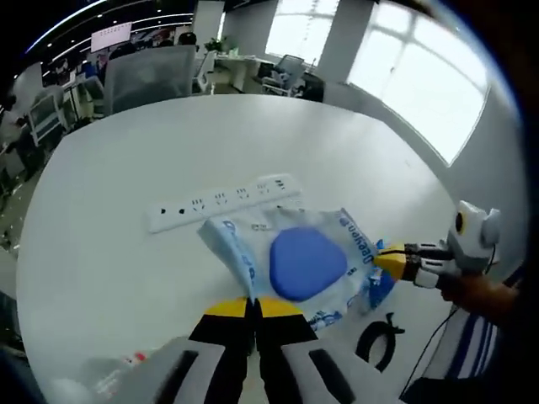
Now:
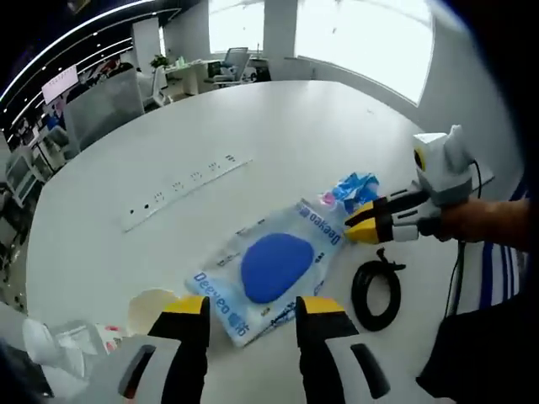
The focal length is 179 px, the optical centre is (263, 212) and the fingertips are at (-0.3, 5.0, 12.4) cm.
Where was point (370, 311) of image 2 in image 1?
[368, 360]
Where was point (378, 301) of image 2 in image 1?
[376, 355]
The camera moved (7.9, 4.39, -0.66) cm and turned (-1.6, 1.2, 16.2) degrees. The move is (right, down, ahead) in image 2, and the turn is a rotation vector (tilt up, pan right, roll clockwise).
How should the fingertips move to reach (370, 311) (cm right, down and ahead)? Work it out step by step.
Same point in image 1: (368, 360)
Lens distortion: too large to triangulate
Estimated depth ≈ 19.5 cm
Right of the camera ≈ 15.5 cm
Down from the camera ≈ 14.3 cm
From the fingertips = (right, down, depth) - fingertips = (15.5, 14.3, 19.5) - (-0.3, 5.0, 12.4) = (15.8, 9.3, 7.1) cm
Between the fingers? no
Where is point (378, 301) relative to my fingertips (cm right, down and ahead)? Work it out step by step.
Same point in image 1: (376, 355)
Lens distortion: too large to triangulate
Estimated depth ≈ 20.3 cm
Right of the camera ≈ 17.3 cm
Down from the camera ≈ 13.2 cm
From the fingertips = (right, down, depth) - fingertips = (17.3, 13.2, 20.3) - (-0.3, 5.0, 12.4) = (17.6, 8.2, 7.9) cm
Between the fingers? no
